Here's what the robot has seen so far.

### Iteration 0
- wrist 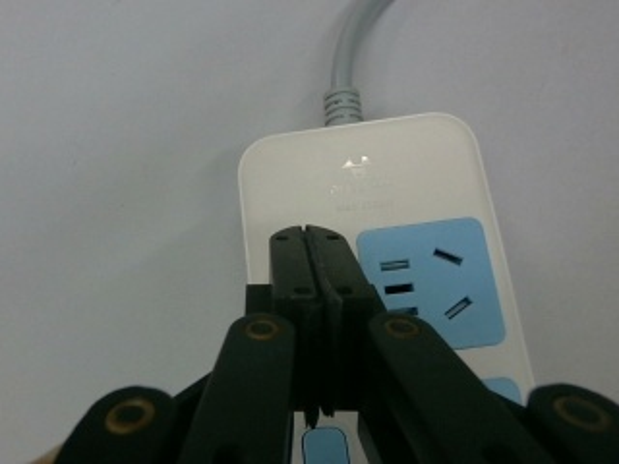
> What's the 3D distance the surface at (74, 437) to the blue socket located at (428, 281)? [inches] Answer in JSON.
{"answer_in": 3.6}
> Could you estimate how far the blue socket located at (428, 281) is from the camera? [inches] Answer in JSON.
{"answer_in": 4.6}
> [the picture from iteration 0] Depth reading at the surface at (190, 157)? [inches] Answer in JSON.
{"answer_in": 6.1}
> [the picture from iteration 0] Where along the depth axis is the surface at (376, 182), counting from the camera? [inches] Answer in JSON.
{"answer_in": 4.8}

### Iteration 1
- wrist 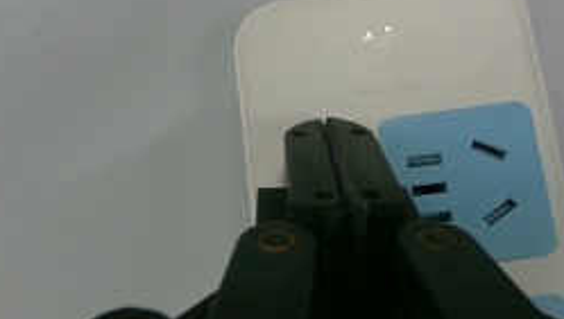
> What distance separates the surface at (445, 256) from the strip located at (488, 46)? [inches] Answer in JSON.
{"answer_in": 2.5}
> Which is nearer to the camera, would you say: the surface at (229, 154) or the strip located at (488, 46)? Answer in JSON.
{"answer": "strip located at (488, 46)"}
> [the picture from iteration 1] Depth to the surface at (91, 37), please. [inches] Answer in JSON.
{"answer_in": 6.0}
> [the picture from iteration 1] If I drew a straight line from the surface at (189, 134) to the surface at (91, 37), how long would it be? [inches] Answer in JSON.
{"answer_in": 1.8}
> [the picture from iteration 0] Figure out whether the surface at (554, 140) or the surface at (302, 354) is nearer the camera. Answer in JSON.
{"answer": "surface at (302, 354)"}
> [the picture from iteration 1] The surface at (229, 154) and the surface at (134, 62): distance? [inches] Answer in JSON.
{"answer_in": 1.7}
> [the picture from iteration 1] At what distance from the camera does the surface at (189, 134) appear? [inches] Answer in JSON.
{"answer_in": 5.8}
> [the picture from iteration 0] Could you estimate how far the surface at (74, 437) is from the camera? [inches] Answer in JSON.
{"answer_in": 2.0}
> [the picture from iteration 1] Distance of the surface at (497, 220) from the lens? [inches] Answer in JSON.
{"answer_in": 4.2}
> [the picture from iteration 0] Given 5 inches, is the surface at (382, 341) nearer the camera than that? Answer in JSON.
{"answer": true}
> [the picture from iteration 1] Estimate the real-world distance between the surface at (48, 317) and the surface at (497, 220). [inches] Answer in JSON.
{"answer_in": 4.9}
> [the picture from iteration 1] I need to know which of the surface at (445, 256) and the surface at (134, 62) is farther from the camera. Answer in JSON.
{"answer": "surface at (134, 62)"}
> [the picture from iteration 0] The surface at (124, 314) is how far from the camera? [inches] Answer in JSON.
{"answer_in": 5.6}
